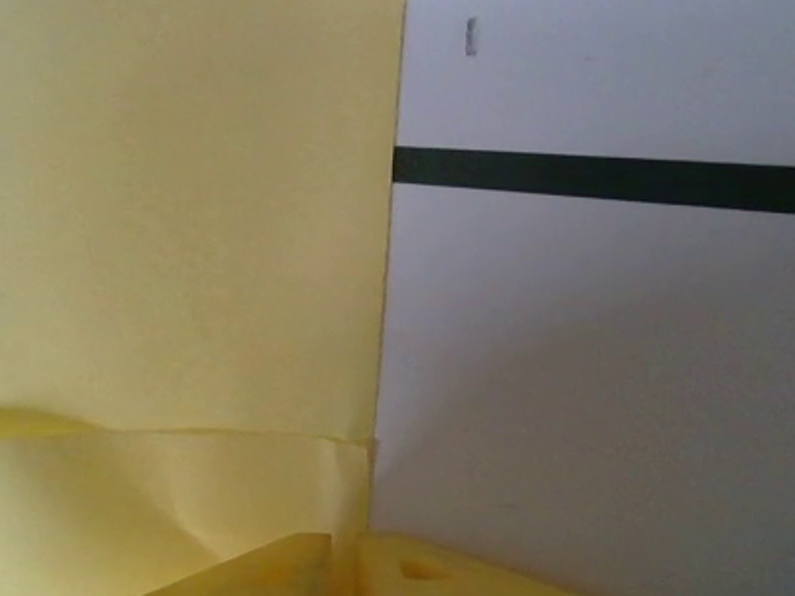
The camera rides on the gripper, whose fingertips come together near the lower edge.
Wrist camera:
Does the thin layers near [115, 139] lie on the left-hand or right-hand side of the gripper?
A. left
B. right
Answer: A
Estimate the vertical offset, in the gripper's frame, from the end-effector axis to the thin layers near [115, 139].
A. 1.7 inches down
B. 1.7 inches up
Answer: B
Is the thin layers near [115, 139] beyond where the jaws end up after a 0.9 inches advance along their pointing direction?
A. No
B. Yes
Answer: B
